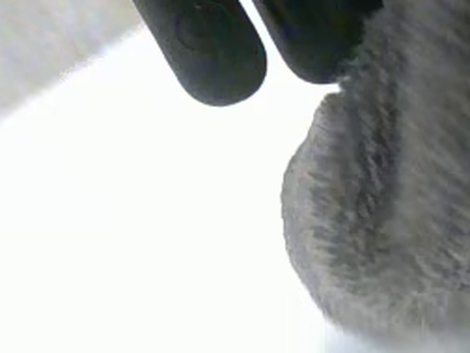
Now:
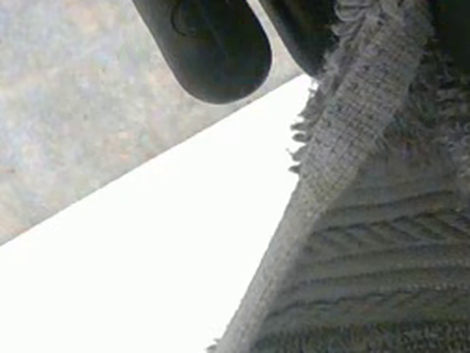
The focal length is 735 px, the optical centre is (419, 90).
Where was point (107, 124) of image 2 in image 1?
[31, 28]
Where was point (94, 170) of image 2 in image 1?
[22, 81]
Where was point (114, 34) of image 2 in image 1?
out of view
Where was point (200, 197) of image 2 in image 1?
[135, 88]
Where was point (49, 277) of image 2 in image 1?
out of view
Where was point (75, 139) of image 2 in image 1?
out of view
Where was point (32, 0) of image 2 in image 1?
out of view
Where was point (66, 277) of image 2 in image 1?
out of view
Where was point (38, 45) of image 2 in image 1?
out of view
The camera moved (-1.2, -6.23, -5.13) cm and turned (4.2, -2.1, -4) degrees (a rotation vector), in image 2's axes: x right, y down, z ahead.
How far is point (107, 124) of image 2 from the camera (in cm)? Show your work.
In image 1: (31, 28)
Lens distortion: small
With the camera's turn undone = (31, 28) rotated by (-4.2, 2.1, 4) degrees = (70, 57)
Shift in y = 57 − 124 = -67 px
Pixels from centre = 57 − 90 = -33 px
Depth = (focal length × move down − pixels from centre × move ahead) ÷ shift = (735 × (-6.23) − (-33) × (-5.13)) ÷ (-67) = (-4579.05 − 169.29) ÷ (-67) = -4748.34 ÷ (-67) = 70.9 cm
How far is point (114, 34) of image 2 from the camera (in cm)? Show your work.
In image 1: out of view, so can't triangulate
Depth ≈ 67.7 cm
